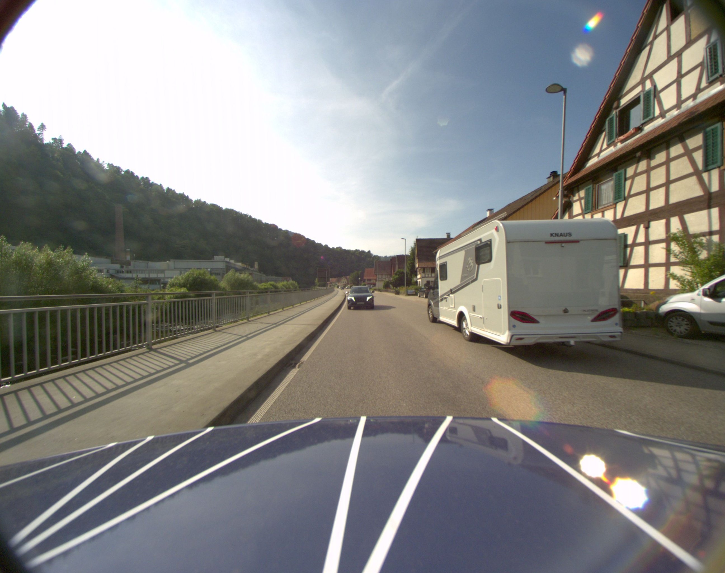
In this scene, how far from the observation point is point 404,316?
13868 millimetres

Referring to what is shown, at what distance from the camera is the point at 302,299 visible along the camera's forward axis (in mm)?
20204

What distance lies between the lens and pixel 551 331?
3.69 m

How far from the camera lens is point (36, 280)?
2674 cm

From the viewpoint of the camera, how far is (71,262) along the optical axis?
99.3 ft

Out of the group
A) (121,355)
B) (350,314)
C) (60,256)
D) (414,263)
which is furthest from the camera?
(414,263)

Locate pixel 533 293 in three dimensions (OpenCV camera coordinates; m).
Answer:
(2.63, 0.07, 3.94)

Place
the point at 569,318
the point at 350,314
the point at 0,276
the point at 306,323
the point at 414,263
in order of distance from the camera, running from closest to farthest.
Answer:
the point at 569,318, the point at 306,323, the point at 350,314, the point at 0,276, the point at 414,263

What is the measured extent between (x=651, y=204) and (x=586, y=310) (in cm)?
870

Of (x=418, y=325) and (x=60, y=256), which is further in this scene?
(x=60, y=256)

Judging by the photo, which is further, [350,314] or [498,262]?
[350,314]

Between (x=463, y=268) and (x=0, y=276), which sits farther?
(x=0, y=276)

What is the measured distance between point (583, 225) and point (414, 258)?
2039 inches

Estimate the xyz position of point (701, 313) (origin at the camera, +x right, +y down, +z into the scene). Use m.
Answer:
(7.31, 0.52, 5.51)

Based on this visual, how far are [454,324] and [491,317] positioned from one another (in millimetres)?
2250

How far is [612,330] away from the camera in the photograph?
3705 mm

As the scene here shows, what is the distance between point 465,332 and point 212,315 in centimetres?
735

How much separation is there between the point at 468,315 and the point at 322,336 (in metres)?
4.78

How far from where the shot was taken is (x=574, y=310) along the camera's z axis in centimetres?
368

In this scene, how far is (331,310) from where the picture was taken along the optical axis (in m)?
16.1

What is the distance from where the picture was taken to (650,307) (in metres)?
3.72

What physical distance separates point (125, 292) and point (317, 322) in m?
45.0

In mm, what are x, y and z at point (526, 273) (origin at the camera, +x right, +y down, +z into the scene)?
(2625, -261, 4101)
